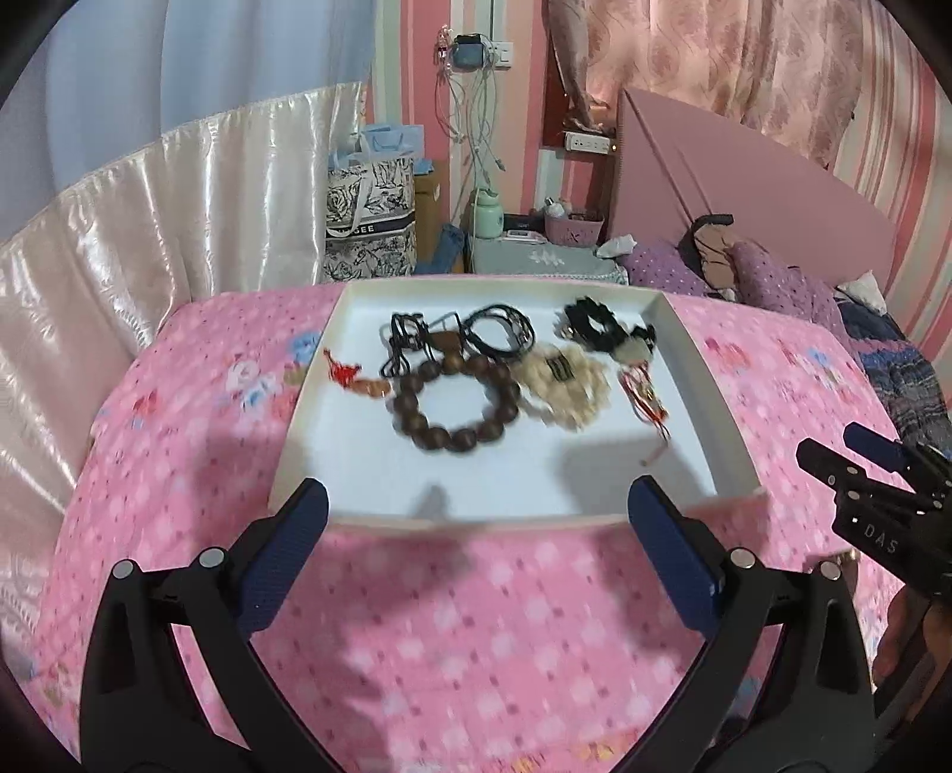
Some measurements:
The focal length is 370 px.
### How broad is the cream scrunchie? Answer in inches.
3.0 inches

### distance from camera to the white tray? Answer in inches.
9.8 inches

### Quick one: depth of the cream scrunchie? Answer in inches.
10.7 inches

